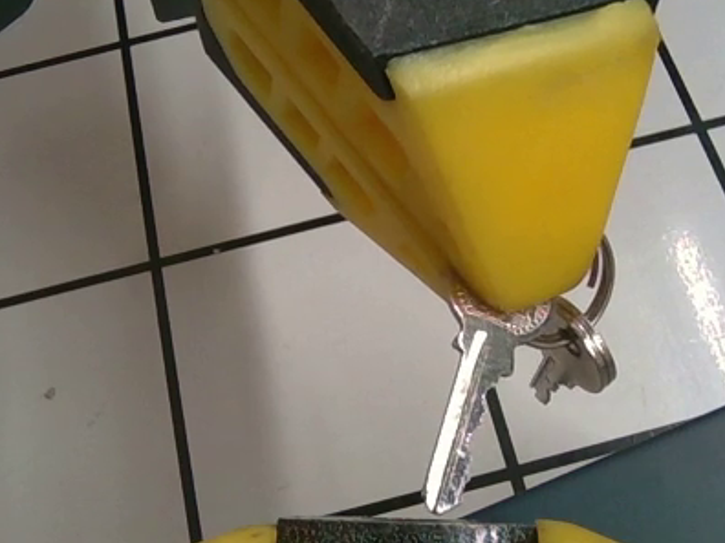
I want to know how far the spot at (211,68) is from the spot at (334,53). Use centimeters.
Approximately 21.7 centimeters
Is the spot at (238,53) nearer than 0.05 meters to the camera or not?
No
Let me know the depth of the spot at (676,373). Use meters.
Approximately 0.225 meters
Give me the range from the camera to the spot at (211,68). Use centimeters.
Approximately 28.8 centimeters
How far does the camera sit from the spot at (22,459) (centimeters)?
Approximately 23.6 centimeters
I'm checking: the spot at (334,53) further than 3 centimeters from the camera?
Yes
